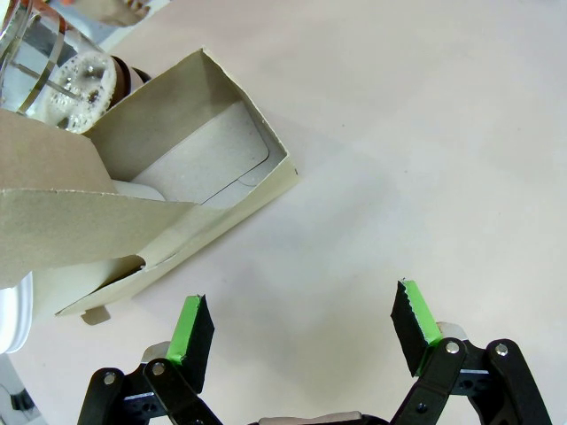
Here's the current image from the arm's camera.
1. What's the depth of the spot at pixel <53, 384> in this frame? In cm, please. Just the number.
27.1
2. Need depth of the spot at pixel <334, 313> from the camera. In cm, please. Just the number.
23.5
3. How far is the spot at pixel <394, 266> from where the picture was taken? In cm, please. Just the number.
23.1
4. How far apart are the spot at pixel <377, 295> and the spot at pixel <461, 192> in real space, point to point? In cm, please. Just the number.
10.4
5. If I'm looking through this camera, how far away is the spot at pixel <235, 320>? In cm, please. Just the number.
24.5
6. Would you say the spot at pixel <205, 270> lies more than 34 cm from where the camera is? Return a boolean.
false
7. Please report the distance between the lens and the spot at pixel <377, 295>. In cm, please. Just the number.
23.1
